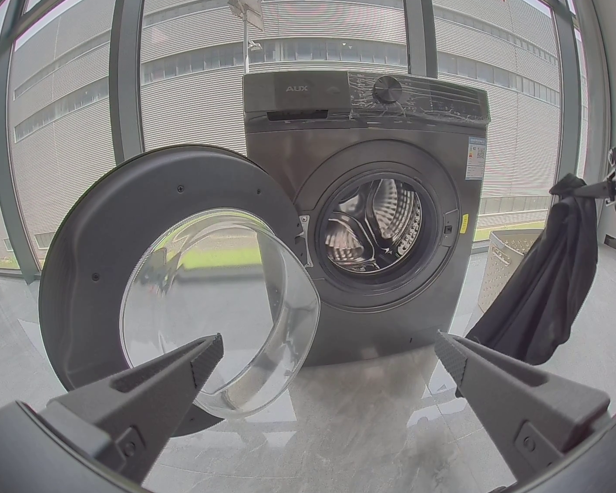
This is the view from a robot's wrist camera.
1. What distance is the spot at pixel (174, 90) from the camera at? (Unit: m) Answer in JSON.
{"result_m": 0.863}
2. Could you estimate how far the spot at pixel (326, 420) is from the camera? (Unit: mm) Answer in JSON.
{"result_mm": 555}
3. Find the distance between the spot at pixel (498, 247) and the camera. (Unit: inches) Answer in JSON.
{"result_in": 27.5}
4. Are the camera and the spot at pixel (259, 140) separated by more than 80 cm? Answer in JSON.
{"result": false}
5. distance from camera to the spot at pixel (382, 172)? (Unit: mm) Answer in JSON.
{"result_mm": 464}
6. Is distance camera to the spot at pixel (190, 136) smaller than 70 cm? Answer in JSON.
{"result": false}
